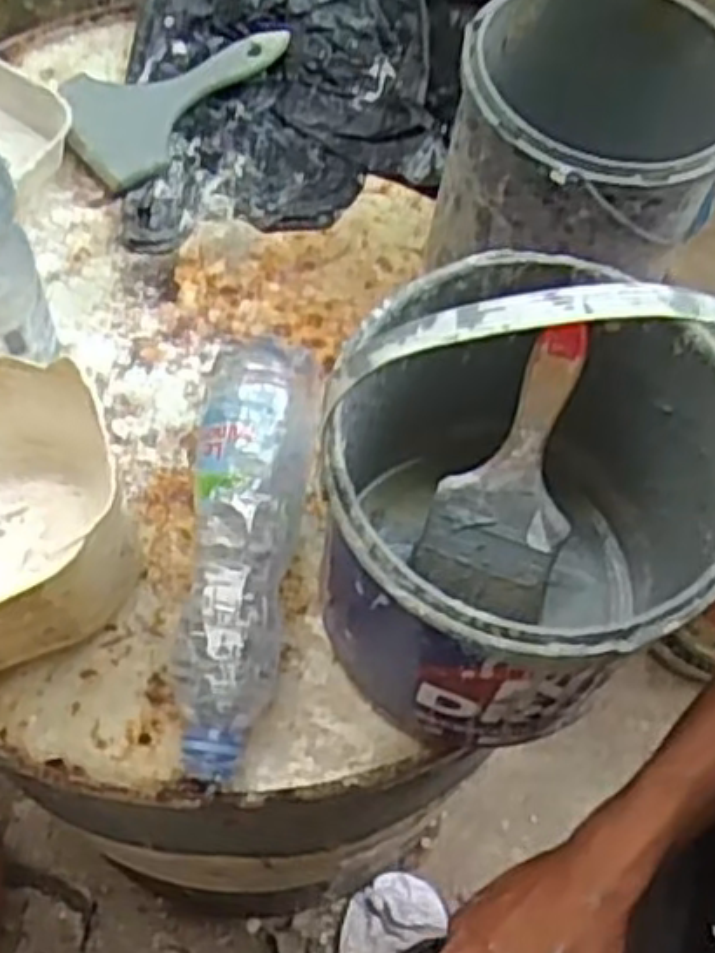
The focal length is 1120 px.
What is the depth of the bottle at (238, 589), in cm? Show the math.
Edge pixels: (269, 339), (195, 781)
Actual span ≈ 24.1 cm
Span in the image = √((269 - 195)² + (781 - 339)²) = 448 px
Distance = focal length × actual span / span in the image = 1120 × 24.1 / 448 = 60.2 cm
